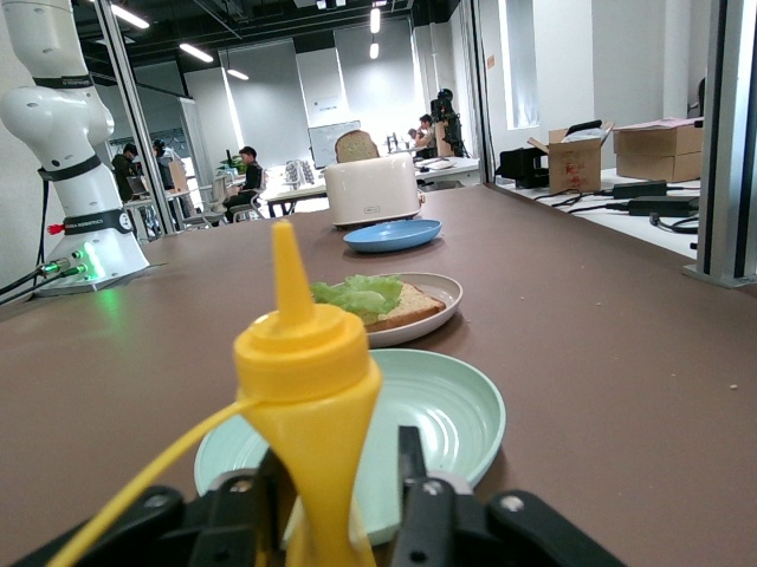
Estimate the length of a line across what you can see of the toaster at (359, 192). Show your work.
Real size ≈ 22.2 cm
Endpoints: (328, 197), (415, 184)
Size in pixels = √((415 − 328)² + (197 − 184)²) = 88 px
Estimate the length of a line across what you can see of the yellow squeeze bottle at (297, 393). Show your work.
Real size ≈ 3.5 cm
Endpoints: (238, 393), (377, 393)
Size in pixels = 377 − 238 = 139 px
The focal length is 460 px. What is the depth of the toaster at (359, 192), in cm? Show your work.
Depth = focal length × real size ÷ size in pixels = 460 × 22.2 ÷ 88 = 116.0 cm
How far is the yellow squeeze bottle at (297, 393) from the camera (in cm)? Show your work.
Depth = focal length × real size ÷ size in pixels = 460 × 3.5 ÷ 139 = 11.6 cm
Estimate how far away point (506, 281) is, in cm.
59.5
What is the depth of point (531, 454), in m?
0.279
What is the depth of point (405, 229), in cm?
98.4
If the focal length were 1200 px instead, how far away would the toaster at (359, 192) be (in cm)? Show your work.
Depth = focal length × real size ÷ size in pixels = 1200 × 22.2 ÷ 88 = 302.7 cm
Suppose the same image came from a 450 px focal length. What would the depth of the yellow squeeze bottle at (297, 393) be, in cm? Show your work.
Depth = focal length × real size ÷ size in pixels = 450 × 3.5 ÷ 139 = 11.3 cm
